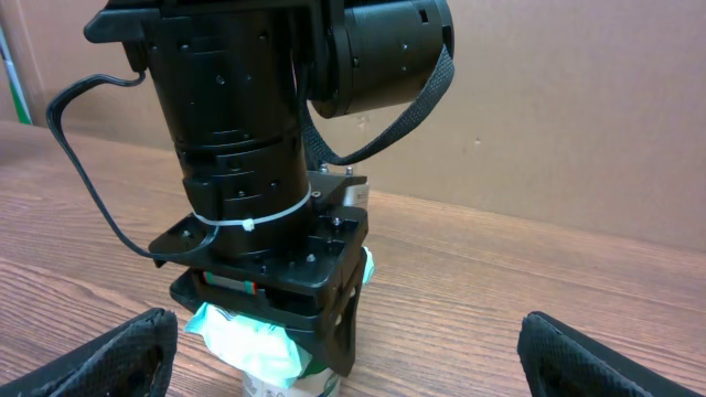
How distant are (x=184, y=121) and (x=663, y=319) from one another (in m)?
0.509

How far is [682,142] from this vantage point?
48.1 centimetres

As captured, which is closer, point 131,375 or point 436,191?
point 131,375

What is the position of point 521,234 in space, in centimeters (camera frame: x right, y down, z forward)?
(26.0, 5.7, 54.0)

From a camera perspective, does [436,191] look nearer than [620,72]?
No

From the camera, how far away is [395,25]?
0.503ft

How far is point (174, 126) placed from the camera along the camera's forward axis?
0.141 m

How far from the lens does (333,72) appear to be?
153 mm

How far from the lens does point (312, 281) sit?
0.494ft

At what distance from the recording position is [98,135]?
0.814 metres

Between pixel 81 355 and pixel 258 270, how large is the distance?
9.3 cm

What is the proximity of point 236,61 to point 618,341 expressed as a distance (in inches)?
16.90

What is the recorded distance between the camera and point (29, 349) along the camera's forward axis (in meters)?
0.293

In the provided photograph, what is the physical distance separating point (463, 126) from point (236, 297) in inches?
18.78

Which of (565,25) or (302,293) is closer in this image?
(302,293)

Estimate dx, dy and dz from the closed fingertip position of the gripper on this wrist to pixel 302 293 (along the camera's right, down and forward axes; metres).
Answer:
(-0.020, 0.006, 0.058)

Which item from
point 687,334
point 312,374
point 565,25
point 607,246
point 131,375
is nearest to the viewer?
point 131,375

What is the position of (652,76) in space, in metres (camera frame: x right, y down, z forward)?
(0.395, -0.157, 0.462)

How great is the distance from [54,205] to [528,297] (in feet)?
2.103

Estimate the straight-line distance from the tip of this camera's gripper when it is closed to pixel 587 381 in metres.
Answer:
0.053

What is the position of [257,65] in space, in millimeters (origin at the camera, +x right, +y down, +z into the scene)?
(-35, -50, 135)

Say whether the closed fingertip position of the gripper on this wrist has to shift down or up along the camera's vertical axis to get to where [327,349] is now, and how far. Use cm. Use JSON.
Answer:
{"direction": "down", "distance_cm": 4.0}

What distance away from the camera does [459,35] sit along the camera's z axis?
51.0 centimetres

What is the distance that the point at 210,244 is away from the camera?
16.5cm

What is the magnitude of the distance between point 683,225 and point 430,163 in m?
0.376

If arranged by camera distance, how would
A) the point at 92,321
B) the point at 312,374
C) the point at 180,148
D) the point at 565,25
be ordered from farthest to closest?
the point at 565,25, the point at 92,321, the point at 312,374, the point at 180,148

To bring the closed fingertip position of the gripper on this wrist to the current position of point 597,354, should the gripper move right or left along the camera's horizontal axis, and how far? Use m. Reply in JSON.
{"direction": "right", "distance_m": 0.048}
